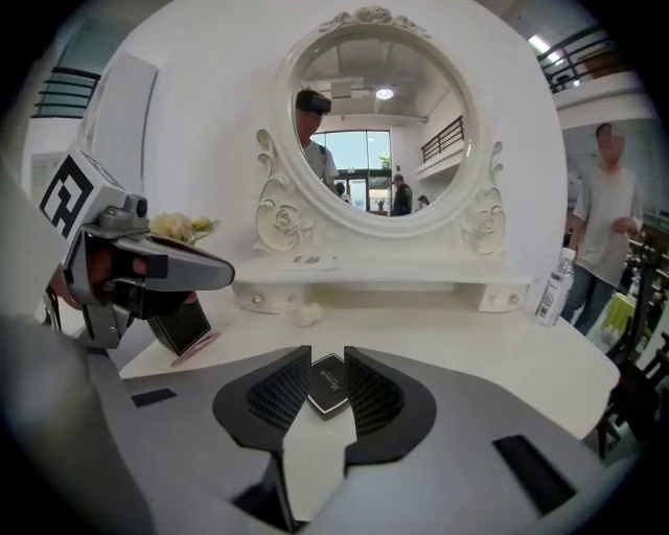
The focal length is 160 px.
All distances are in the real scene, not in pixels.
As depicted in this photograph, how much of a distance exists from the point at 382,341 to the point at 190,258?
0.270m

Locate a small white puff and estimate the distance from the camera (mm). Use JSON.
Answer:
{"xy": [305, 310], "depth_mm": 281}

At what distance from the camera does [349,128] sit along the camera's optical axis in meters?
3.698

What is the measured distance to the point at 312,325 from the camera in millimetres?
285

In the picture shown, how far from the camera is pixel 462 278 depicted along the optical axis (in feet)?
0.814

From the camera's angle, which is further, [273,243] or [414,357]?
[273,243]

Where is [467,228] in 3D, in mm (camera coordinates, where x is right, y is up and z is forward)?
(334, 101, 318)

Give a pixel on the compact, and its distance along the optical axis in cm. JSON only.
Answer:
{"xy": [326, 386], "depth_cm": 15.6}

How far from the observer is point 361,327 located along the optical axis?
0.274 m

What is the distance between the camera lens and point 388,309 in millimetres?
319

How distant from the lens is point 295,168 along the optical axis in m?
0.308

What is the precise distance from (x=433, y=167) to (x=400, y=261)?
17.937 feet

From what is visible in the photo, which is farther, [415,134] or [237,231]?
[415,134]

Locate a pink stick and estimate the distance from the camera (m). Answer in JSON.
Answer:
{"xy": [200, 346], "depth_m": 0.215}

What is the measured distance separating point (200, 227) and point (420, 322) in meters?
0.516

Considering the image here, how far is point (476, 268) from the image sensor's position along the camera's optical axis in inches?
11.42

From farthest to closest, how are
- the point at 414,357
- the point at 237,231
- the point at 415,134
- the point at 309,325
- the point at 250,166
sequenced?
the point at 415,134 > the point at 237,231 > the point at 250,166 > the point at 309,325 > the point at 414,357

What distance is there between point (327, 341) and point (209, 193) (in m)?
0.521

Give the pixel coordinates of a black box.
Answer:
(183,325)

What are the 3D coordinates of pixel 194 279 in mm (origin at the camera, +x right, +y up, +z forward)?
(-114, -9, 106)

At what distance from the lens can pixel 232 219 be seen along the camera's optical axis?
0.412 m
